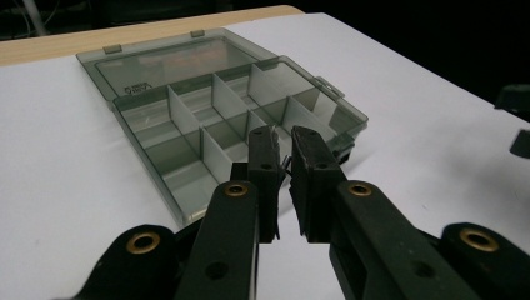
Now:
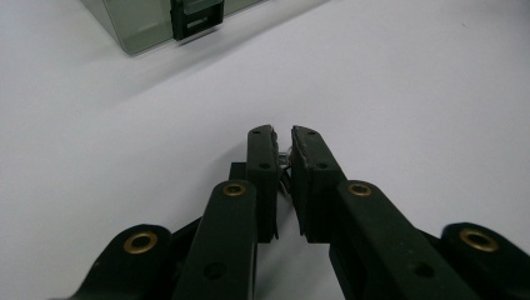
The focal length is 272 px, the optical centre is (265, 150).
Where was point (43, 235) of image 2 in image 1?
out of view
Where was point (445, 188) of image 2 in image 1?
out of view
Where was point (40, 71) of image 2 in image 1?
hidden
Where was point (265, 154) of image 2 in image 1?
on the gripper
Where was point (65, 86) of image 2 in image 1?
hidden
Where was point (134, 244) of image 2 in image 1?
on the gripper
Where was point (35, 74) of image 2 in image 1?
hidden
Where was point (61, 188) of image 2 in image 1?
out of view
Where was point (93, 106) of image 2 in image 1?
hidden
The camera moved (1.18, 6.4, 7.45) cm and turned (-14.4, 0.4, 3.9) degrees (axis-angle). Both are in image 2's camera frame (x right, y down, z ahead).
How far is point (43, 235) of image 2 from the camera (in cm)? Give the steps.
In image 1: out of view, so can't triangulate
Depth ≈ 9.0 cm
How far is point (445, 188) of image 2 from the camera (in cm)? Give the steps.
In image 1: out of view, so can't triangulate
Depth ≈ 12.0 cm
